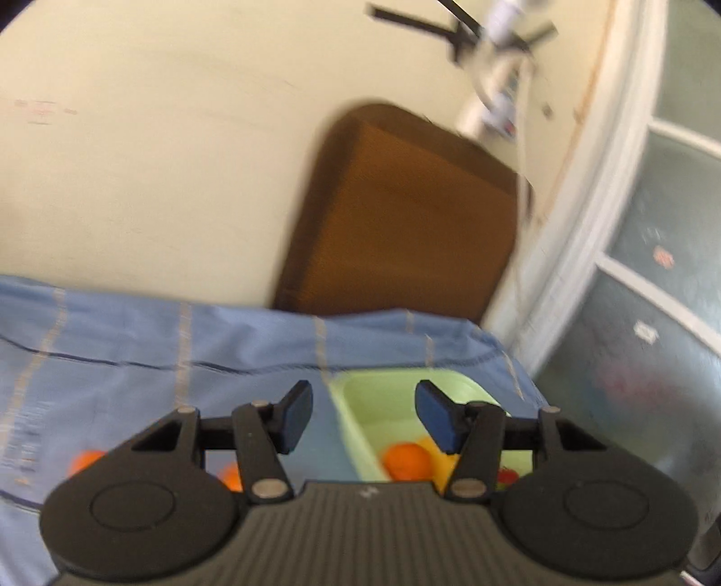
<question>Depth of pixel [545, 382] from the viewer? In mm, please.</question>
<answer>Looks like 536 mm.</answer>
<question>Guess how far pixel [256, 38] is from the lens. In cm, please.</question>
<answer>Maybe 23.6 cm.</answer>
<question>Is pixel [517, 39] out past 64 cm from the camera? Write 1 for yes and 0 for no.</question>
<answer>0</answer>
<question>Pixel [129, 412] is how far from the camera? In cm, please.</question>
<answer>I'd estimate 20.3 cm.</answer>
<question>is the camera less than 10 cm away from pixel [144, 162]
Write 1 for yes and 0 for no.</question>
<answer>0</answer>
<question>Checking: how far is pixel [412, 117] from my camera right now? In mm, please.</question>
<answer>326 mm from the camera.</answer>
